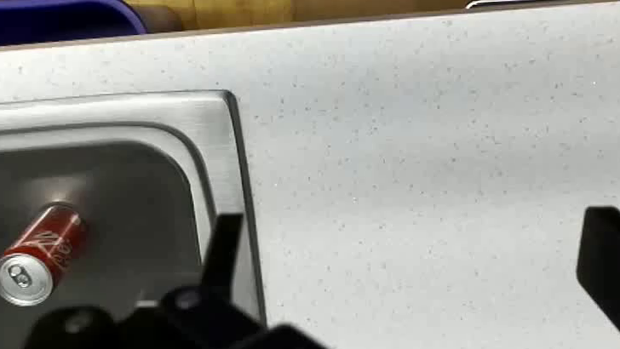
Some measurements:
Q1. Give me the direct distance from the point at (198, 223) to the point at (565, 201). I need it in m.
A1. 0.31 m

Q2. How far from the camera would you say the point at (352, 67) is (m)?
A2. 0.48 m

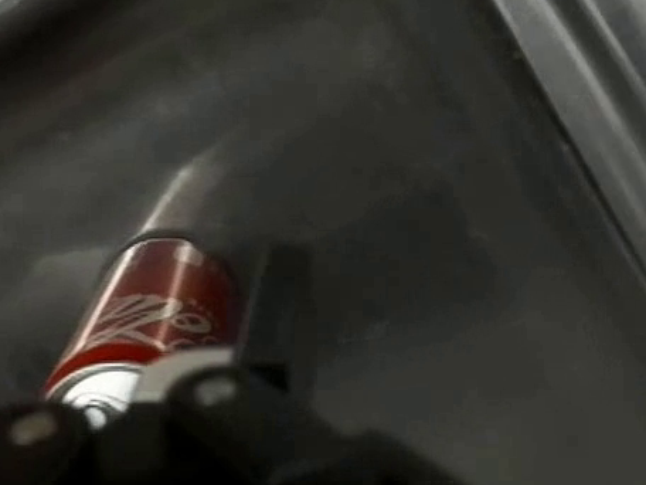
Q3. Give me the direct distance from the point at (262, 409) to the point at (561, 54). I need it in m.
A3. 0.18 m

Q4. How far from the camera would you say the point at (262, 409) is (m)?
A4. 0.12 m

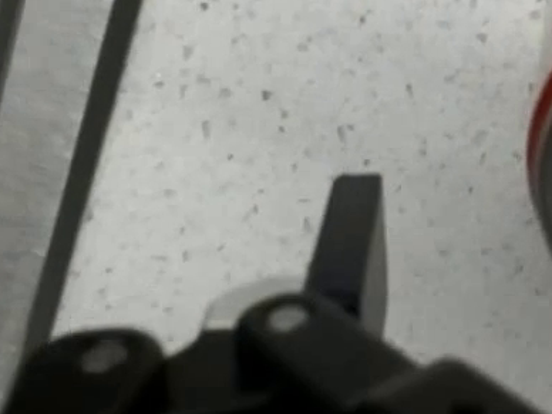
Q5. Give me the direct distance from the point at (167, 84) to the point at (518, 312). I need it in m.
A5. 0.11 m

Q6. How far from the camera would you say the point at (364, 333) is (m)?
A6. 0.12 m

